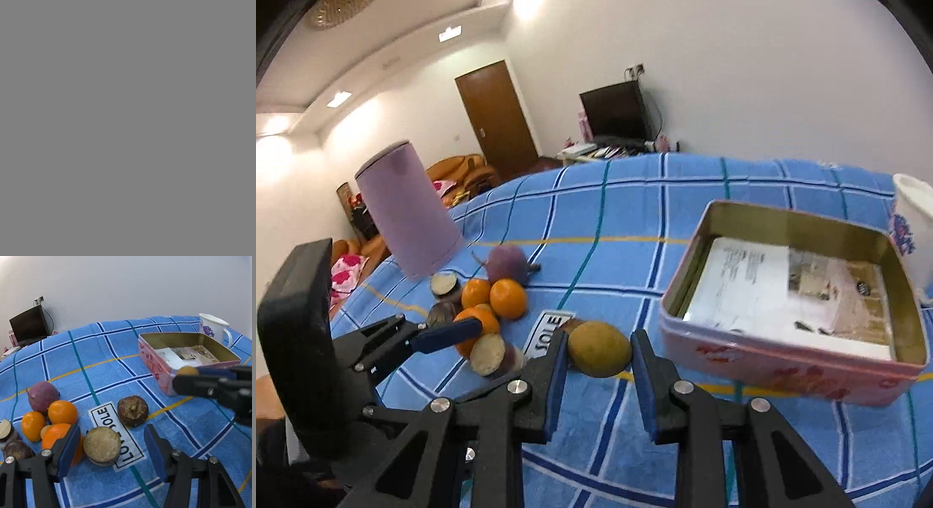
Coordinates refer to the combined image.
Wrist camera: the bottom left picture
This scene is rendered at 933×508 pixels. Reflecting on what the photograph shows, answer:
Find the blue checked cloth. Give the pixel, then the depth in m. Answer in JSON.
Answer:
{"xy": [94, 367], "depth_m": 0.265}

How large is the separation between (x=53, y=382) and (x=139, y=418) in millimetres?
185

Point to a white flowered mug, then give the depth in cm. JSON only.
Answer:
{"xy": [213, 330], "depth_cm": 28.7}

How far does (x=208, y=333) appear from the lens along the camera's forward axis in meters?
0.302

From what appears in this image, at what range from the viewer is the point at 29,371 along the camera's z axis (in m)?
0.236

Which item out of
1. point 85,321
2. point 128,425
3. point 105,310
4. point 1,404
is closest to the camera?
point 128,425

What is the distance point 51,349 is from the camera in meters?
0.265

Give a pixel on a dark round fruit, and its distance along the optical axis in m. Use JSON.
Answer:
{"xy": [133, 411], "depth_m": 0.153}

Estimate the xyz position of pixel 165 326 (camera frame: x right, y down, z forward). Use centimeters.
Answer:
(11.8, -16.2, 35.4)

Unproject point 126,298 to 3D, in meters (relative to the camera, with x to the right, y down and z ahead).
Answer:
(0.025, -0.818, 1.104)

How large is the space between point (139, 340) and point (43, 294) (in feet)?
5.566

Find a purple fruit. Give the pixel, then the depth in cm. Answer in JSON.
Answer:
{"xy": [42, 395], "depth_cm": 15.1}

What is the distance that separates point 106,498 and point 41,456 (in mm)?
79

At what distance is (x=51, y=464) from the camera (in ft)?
0.191

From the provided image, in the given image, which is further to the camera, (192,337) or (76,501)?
(192,337)

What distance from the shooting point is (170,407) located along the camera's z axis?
0.178 meters

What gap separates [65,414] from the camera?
14.7 cm

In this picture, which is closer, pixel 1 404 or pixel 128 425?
pixel 128 425

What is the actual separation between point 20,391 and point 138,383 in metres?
0.242

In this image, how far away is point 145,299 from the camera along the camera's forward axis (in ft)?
3.529

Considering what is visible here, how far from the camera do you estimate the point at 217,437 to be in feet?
0.433
